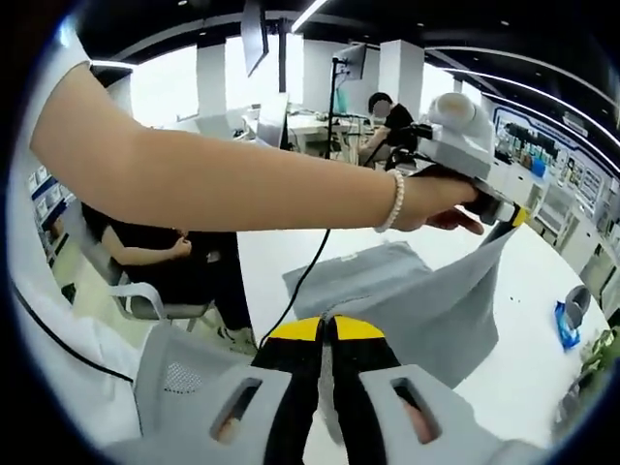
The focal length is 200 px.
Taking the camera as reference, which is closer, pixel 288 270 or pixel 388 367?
pixel 388 367

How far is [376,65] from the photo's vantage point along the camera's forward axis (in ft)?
12.435

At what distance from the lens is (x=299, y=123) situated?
227.4 centimetres

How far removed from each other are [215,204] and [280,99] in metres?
0.733

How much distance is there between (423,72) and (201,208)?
19.407 feet

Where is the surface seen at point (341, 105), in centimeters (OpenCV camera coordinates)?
(19.4, -112.3, 166.0)

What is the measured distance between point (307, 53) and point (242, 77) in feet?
4.940

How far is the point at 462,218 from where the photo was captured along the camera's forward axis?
0.197 m

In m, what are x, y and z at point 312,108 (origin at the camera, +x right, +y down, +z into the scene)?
(-0.182, -2.655, 4.065)

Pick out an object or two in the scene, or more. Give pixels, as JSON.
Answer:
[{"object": "black cable", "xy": [296, 290]}, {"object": "white table", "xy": [523, 379]}]

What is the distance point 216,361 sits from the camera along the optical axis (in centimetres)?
20.7

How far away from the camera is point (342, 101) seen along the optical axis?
64.68 inches

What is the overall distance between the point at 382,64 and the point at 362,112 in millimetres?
1448

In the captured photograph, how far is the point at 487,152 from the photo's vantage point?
0.136 m

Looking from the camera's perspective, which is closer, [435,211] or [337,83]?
[435,211]

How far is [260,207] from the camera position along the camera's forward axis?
0.130 m

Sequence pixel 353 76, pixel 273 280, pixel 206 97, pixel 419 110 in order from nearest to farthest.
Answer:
pixel 273 280, pixel 353 76, pixel 206 97, pixel 419 110

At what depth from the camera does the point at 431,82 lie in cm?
382.0
